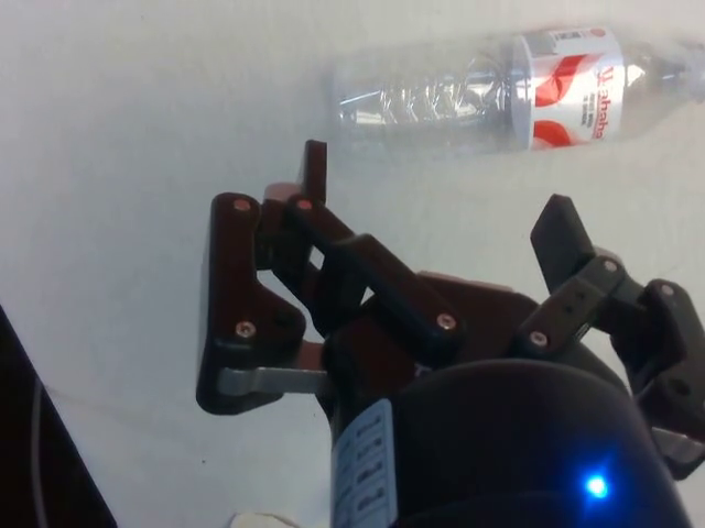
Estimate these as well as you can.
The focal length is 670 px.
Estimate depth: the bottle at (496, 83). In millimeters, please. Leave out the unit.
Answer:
422
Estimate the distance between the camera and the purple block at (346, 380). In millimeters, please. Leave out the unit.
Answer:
no purple block visible
